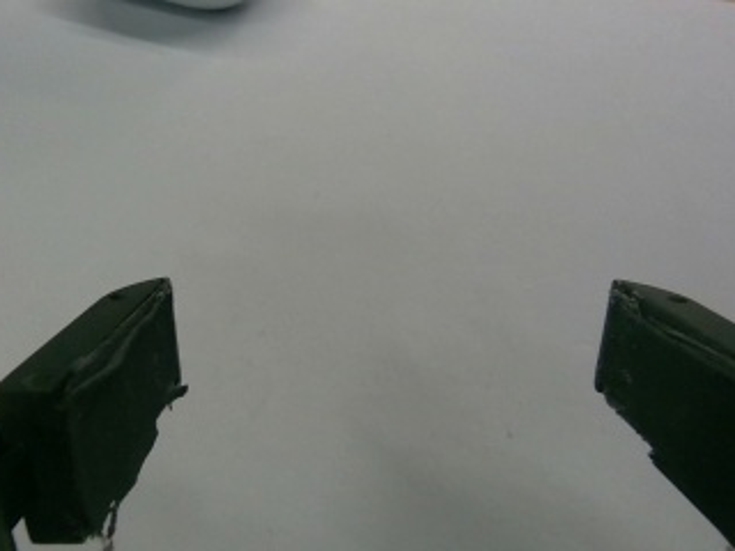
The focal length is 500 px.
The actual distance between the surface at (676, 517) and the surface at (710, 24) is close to 29.0cm.
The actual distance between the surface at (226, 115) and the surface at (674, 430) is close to 21.8cm.
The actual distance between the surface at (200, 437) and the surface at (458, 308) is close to 9.3cm.
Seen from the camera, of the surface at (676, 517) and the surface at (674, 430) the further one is the surface at (676, 517).
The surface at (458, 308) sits 17.5cm from the camera.
